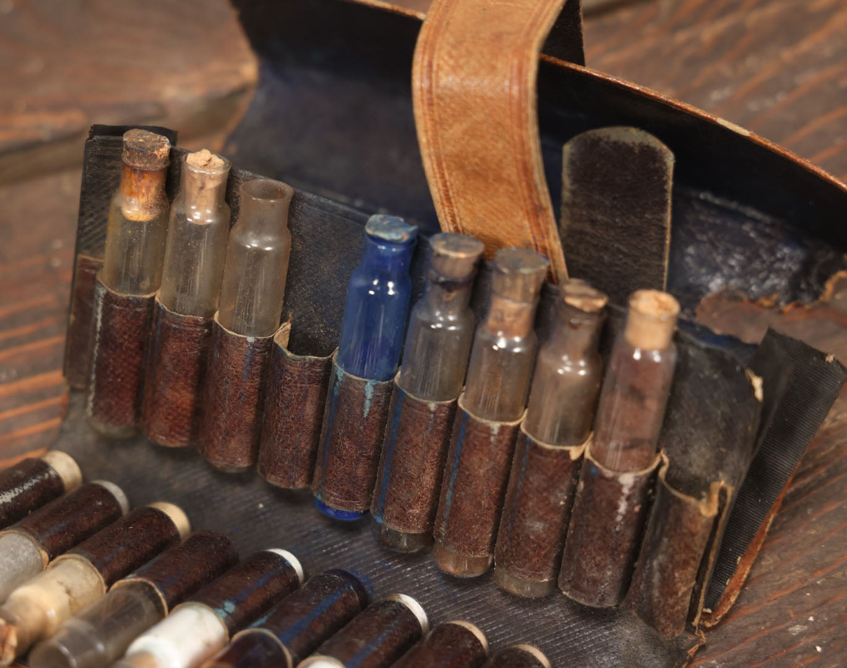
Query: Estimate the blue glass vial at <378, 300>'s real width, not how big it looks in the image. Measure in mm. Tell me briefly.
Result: The estimated width of the blue glass vial at <378, 300> is 10 mm.
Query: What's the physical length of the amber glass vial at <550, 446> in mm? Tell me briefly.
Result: Lengthwise, the amber glass vial at <550, 446> comes in at around 53 mm.
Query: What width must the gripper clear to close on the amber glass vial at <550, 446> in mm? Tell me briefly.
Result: The real width of the amber glass vial at <550, 446> is roughly 11 mm.
